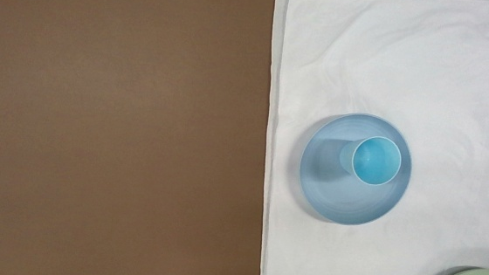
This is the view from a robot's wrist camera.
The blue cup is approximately 9.4 cm in width.
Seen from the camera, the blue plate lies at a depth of 60.5 cm.
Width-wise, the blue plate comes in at 20.0 cm.
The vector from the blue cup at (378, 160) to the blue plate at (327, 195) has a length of 10.3 cm.
